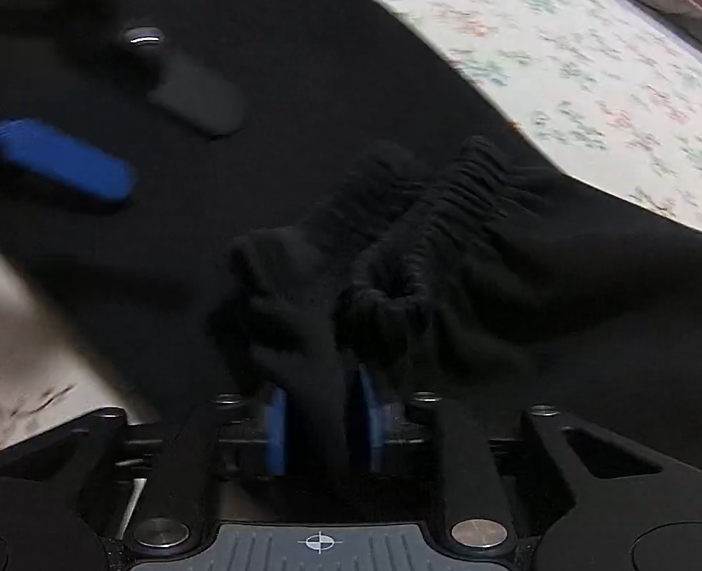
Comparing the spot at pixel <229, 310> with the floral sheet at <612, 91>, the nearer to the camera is the spot at pixel <229, 310>.
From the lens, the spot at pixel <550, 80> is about 35.3 centimeters away.
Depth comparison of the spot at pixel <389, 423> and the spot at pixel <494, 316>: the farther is the spot at pixel <494, 316>.
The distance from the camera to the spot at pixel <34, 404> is 14.8 centimeters.
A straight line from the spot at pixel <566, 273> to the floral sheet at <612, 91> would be 29.3 centimeters long.
